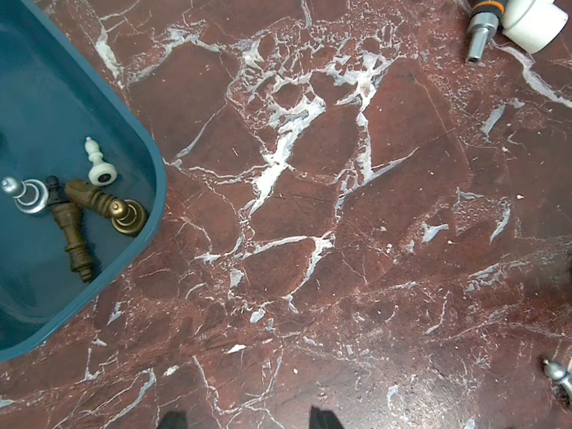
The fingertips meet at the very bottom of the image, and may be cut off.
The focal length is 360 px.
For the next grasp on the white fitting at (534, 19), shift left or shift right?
My answer: right.
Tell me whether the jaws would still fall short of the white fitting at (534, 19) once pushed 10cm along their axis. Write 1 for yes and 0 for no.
1
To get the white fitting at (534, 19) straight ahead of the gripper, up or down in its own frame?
It's up in the gripper's frame.
